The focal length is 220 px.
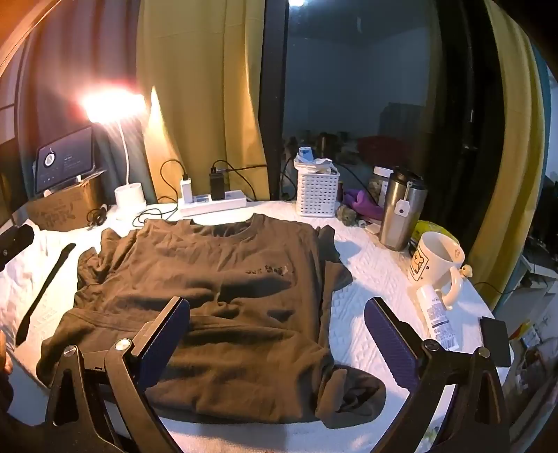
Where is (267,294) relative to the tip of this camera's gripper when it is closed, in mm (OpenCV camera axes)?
(-15, 45, 184)

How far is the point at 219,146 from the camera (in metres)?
0.526

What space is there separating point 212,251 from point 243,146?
286 mm

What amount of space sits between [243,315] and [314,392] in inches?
5.78

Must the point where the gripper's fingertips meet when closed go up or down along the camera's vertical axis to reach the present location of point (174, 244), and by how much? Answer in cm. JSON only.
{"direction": "up", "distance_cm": 2.8}

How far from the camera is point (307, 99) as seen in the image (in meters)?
0.516

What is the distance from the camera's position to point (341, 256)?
40.4 centimetres

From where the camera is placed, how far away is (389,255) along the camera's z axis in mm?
401

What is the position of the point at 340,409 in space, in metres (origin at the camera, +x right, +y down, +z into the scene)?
(0.058, 0.154, 0.145)

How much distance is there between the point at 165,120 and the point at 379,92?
2.292ft

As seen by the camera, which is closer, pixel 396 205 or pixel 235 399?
pixel 235 399

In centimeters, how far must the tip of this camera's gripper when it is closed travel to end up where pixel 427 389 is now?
9.9

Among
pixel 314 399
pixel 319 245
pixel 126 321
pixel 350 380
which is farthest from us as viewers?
pixel 319 245

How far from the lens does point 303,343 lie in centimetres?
22.9

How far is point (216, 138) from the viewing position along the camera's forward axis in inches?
20.11

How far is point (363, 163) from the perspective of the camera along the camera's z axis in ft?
2.340

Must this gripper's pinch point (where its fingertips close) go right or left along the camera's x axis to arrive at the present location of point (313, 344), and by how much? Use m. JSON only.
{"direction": "right", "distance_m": 0.041}

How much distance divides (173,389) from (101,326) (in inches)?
6.62

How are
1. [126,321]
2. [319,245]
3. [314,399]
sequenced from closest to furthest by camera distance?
1. [314,399]
2. [126,321]
3. [319,245]

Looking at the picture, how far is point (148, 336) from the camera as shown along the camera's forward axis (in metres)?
0.069

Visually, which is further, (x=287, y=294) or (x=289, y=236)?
(x=289, y=236)

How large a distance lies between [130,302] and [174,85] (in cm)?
47.5

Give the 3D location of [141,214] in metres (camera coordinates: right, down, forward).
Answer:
(-0.382, -0.071, 0.522)

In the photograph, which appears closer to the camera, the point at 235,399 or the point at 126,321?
the point at 235,399

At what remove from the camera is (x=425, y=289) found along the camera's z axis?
279 mm

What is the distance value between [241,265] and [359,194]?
1.066ft

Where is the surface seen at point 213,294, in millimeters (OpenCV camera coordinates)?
(-94, 83, 307)
